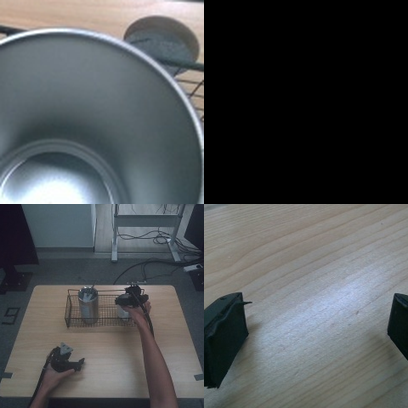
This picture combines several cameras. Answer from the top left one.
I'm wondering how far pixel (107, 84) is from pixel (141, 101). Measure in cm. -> 1.4
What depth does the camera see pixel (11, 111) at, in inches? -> 5.6
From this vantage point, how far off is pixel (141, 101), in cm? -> 13.7
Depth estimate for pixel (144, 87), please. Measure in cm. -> 13.4
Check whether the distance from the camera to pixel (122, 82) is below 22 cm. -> yes
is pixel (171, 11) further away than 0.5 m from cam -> no
